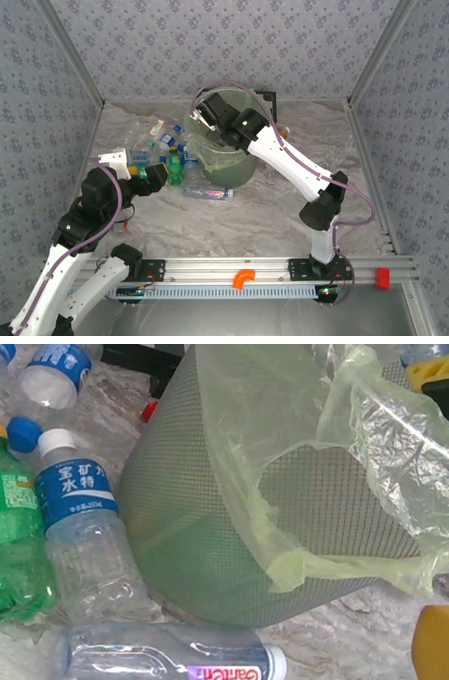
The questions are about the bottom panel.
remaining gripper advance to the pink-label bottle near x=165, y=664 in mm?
176 mm.
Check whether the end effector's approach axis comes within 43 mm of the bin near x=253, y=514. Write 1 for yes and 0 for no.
0
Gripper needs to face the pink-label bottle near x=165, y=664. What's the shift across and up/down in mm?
2 mm right and 210 mm down.
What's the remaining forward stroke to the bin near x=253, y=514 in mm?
168 mm.
